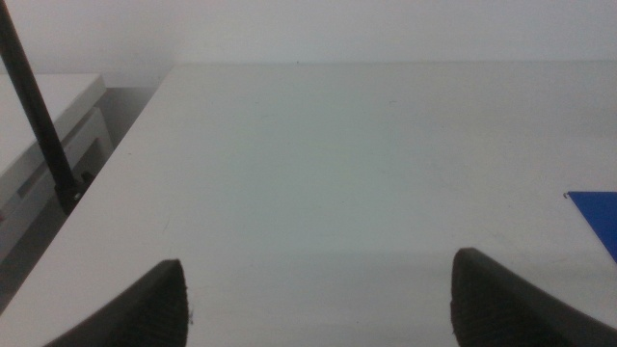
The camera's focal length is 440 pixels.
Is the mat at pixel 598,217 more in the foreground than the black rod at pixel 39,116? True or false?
True.
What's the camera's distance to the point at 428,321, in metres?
0.265 metres.
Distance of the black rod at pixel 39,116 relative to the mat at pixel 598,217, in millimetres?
484 millimetres.
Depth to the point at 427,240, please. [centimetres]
32.3 centimetres.
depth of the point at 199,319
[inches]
10.6 inches.
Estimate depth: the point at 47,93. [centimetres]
54.6 centimetres.
